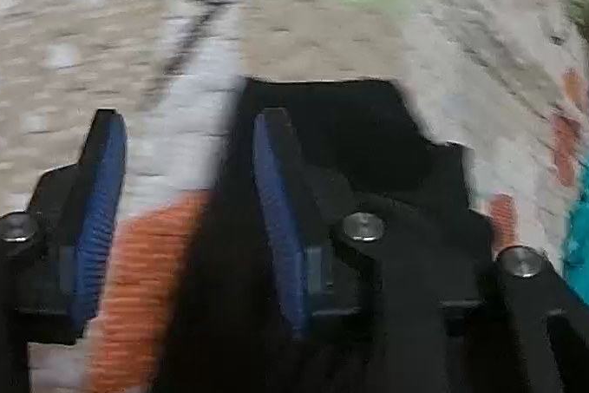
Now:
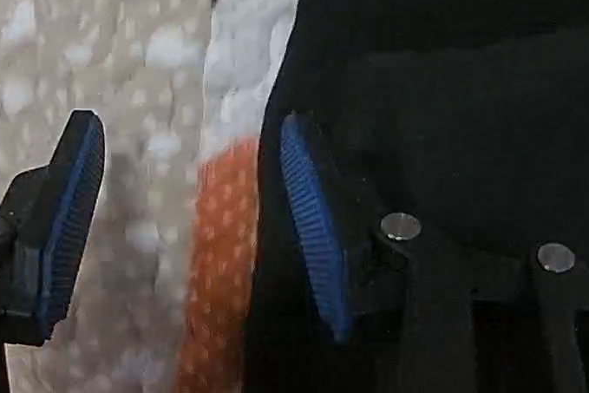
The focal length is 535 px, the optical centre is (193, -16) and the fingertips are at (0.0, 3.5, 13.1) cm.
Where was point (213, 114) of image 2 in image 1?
[135, 190]
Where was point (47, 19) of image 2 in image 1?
[5, 84]
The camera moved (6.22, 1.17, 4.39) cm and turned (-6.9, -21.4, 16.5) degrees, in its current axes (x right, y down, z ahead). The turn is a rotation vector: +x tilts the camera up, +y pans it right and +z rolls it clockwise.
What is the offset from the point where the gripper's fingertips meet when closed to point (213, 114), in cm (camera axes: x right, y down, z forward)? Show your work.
Same point in image 1: (135, 190)
Lens distortion: large, but it mostly cancels out here
With the camera's turn undone = (135, 190) rotated by (6.9, 21.4, -16.5) degrees = (388, 106)
Shift in x = 388 − 213 = 175 px
Pixels from centre = 388 − 193 = 195 px
Depth = (focal length × move right − pixels from centre × move ahead) ÷ shift = (535 × 6.22 − 195 × 4.39) ÷ 175 = (3327.7 − 856.05) ÷ 175 = 2471.65 ÷ 175 = 14.1 cm
Right of the camera = (x − centre x) × depth ÷ focal length = (213 − 193) × 14.1 ÷ 535 = 0.5 cm
Down from the camera = (y − centre y) × depth ÷ focal length = (114 − (-16)) × 14.1 ÷ 535 = 3.4 cm
Offset = (right, down, depth) − fingertips = (0.5, 3.4, 14.1) − (0.0, 3.5, 13.1) = (0.5, -0.1, 1.0) cm
Would the fingertips close on that exact spot? maybe
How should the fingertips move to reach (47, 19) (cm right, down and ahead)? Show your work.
Same point in image 1: (5, 84)
Lens distortion: large, but it mostly cancels out here
With the camera's turn undone = (5, 84) rotated by (6.9, 21.4, -16.5) degrees = (235, 34)
Shift in x = 235 − 47 = 188 px
Pixels from centre = 235 − 193 = 42 px
Depth = (focal length × move right − pixels from centre × move ahead) ÷ shift = (535 × 6.22 − 42 × 4.39) ÷ 188 = (3327.7 − 184.38) ÷ 188 = 3143.32 ÷ 188 = 16.7 cm
Right of the camera = (x − centre x) × depth ÷ focal length = (47 − 193) × 16.7 ÷ 535 = -4.6 cm
Down from the camera = (y − centre y) × depth ÷ focal length = (19 − (-16)) × 16.7 ÷ 535 = 1.1 cm
Offset = (right, down, depth) − fingertips = (-4.6, 1.1, 16.7) − (0.0, 3.5, 13.1) = (-4.6, -2.4, 3.6) cm
Would the fingertips close on that exact spot? no
